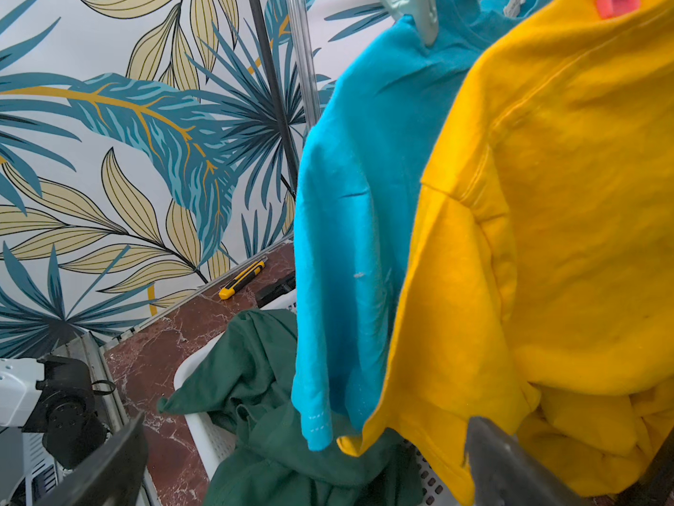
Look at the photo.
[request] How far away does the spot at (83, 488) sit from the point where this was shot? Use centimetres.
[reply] around 6.4 cm
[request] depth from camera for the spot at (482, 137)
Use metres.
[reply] around 0.142 m
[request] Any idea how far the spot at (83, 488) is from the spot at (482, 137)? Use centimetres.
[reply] around 16.7 cm
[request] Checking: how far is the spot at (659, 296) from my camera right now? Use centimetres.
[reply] around 22.7 cm
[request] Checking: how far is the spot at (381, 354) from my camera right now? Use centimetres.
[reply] around 18.8 cm
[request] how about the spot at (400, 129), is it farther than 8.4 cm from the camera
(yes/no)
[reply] yes
